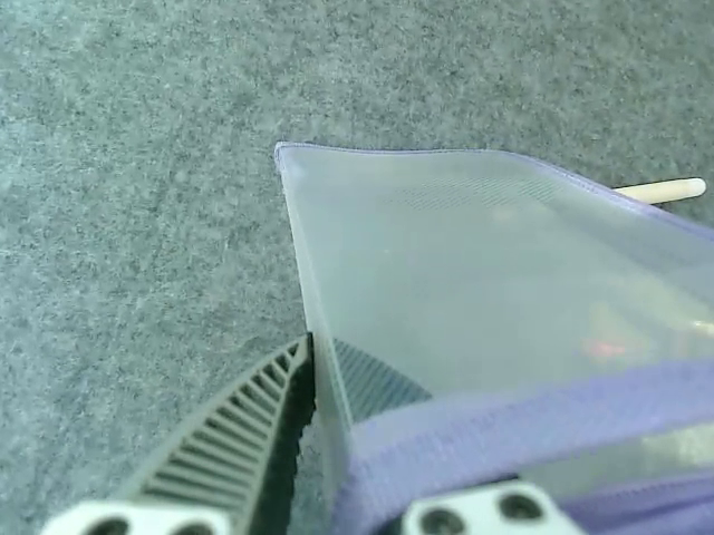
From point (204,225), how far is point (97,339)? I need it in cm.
It comes to 7.1cm.
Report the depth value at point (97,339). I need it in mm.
The camera is 232mm from point (97,339).
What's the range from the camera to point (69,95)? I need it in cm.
Somewhere near 24.1cm.
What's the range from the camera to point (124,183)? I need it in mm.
Its depth is about 242mm.
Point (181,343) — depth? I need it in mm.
It's 239mm away.
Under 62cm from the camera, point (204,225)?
yes
